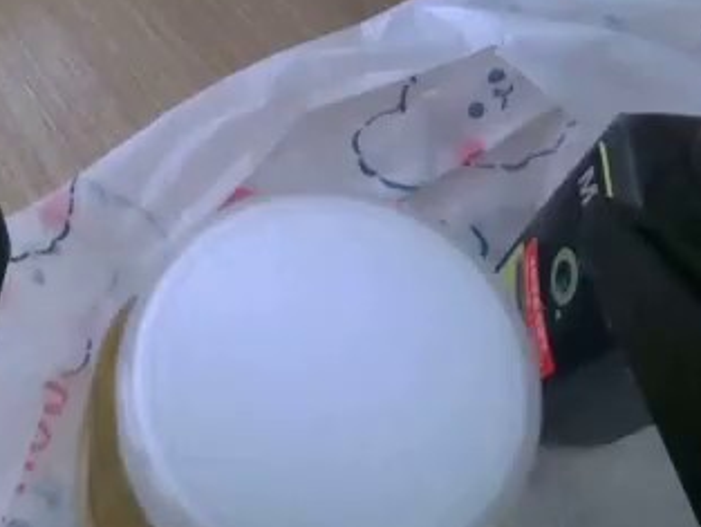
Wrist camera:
| the point at <684, 290> depth value | 10.3 cm |
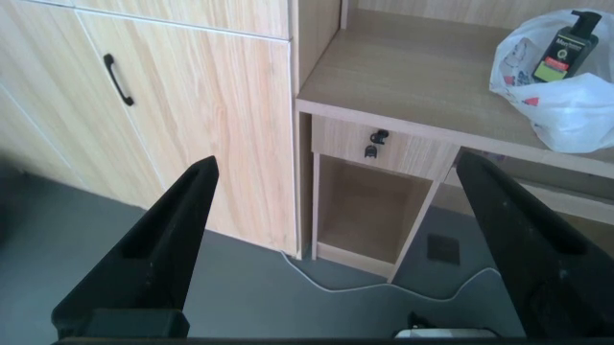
| the point at <278, 204> depth value | 81.3 cm |
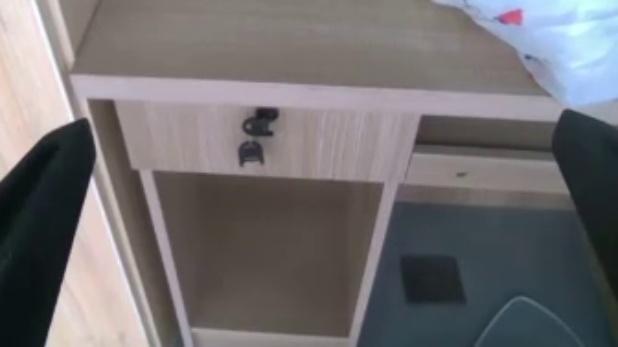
| the point at <278, 105> depth value | 51.2 cm |
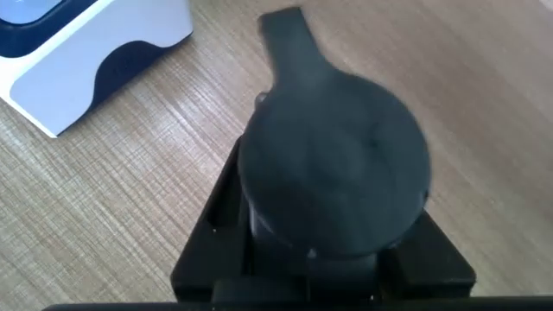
| the point at <173, 15> depth value | 18.3 cm |
